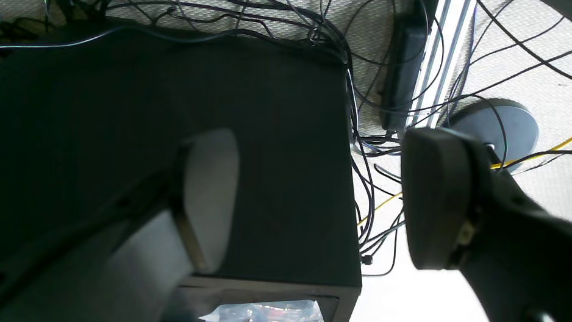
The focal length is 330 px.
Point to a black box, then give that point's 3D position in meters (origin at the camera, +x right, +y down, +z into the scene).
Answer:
[132, 141], at (-0.158, -0.020, 0.370)

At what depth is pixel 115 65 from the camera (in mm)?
495

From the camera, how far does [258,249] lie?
0.887ft

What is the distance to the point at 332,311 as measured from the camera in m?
0.264

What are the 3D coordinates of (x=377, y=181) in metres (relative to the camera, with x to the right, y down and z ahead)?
(0.212, 0.047, 0.745)

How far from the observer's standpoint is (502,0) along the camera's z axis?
533mm

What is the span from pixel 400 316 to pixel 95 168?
1.038 m

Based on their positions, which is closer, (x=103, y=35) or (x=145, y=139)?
(x=145, y=139)

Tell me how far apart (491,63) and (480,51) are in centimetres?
4.0

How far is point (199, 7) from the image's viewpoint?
1.992ft

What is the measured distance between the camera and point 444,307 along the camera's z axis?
3.247 ft

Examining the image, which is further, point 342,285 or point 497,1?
point 497,1

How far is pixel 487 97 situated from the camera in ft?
2.106

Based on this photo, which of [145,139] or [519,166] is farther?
[519,166]

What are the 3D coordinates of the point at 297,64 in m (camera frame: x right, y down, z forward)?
(0.021, -0.154, 0.539)

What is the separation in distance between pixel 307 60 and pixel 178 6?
0.813ft

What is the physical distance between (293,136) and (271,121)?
0.128 feet

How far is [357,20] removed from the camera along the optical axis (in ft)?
1.894
